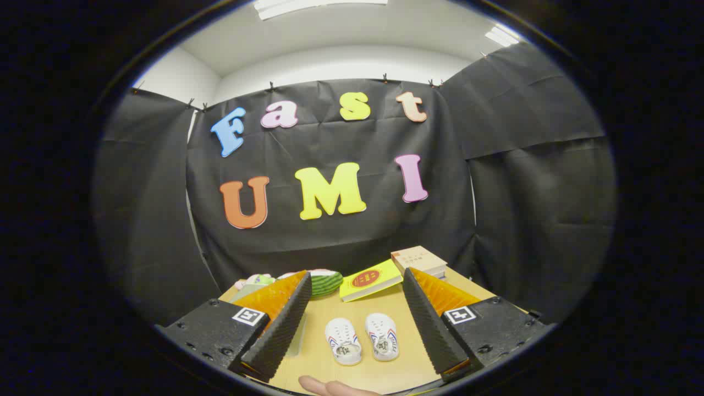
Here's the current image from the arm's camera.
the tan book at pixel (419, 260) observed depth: 66 cm
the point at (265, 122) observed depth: 88 cm
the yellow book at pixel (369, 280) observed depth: 67 cm
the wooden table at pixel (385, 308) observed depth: 55 cm
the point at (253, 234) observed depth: 87 cm
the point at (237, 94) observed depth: 86 cm
